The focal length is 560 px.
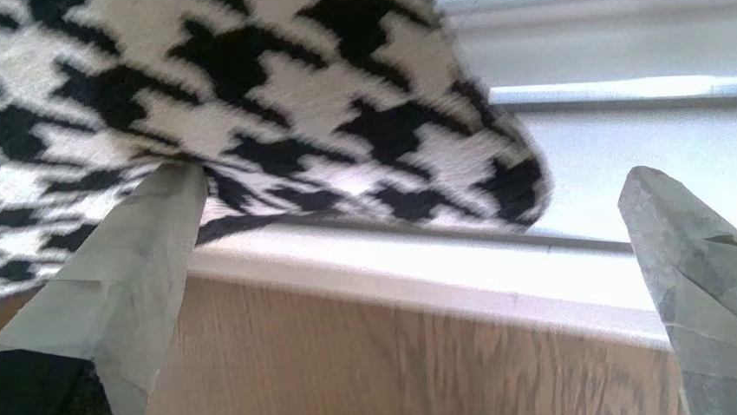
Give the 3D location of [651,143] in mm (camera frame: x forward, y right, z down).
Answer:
(154, 78, -18)

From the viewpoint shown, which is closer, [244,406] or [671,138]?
[671,138]

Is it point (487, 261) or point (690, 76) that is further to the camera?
point (487, 261)

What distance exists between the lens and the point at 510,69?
0.167m

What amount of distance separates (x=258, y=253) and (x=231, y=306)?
0.122 meters

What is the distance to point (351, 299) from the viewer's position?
11.71 inches

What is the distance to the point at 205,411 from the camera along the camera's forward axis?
37.5cm

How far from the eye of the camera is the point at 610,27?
0.153 metres

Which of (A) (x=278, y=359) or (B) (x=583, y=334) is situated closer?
(B) (x=583, y=334)

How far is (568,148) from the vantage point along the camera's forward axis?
0.165 m

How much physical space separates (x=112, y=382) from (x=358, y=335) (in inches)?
8.97

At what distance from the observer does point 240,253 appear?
0.237 metres

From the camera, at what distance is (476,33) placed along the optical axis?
0.555 feet

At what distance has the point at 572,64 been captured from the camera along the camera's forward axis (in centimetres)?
15.9

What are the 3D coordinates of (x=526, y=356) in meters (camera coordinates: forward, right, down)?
(0.258, 0.073, 0.069)

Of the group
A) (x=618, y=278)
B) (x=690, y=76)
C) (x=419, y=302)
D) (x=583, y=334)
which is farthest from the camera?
(x=583, y=334)

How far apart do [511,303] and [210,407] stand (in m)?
0.257

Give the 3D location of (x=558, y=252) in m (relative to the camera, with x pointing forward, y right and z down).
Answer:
(0.174, 0.059, 0.014)

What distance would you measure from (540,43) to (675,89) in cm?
3.8

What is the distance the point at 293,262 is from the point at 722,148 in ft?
0.493

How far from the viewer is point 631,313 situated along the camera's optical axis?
0.172 meters

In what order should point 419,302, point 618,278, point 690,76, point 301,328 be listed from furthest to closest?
point 301,328 > point 419,302 > point 618,278 > point 690,76

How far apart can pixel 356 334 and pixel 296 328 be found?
0.039m
